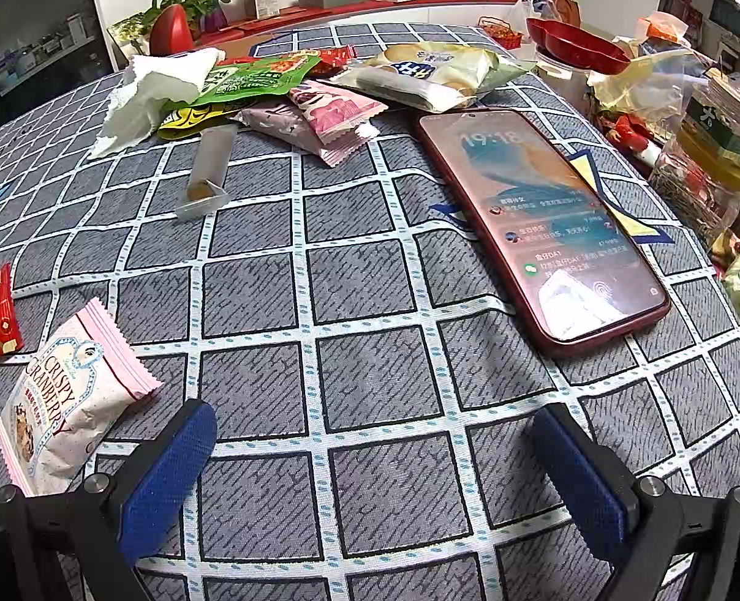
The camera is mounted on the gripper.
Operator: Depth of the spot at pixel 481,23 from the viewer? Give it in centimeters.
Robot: The spot at pixel 481,23 sits about 196.9 cm away.
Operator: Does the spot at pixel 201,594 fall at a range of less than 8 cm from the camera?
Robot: nope
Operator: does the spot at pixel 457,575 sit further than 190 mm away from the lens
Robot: nope
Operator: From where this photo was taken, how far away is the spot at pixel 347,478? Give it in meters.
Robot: Roughly 0.132 m.
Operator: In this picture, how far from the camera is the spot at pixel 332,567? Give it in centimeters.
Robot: 10.9 cm or so.
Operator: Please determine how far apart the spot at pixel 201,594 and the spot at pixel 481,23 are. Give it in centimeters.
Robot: Somewhere around 284.8 cm.
